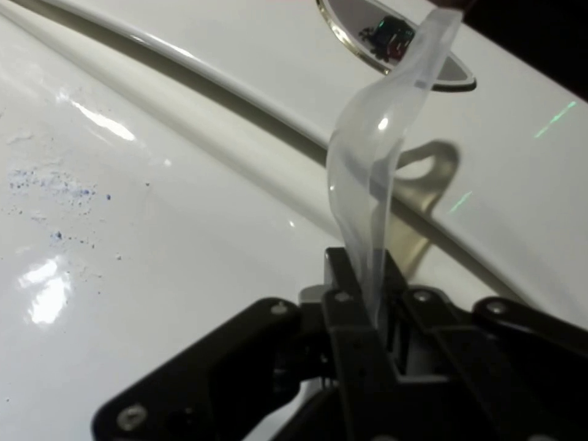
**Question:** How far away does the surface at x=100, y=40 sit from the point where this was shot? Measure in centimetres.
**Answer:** Around 21.3 cm.

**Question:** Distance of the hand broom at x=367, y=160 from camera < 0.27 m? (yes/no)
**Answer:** Yes.

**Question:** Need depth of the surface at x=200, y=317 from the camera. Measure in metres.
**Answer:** Around 0.197 m.

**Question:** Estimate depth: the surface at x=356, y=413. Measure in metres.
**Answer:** Around 0.076 m.

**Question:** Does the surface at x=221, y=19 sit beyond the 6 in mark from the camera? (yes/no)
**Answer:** Yes.

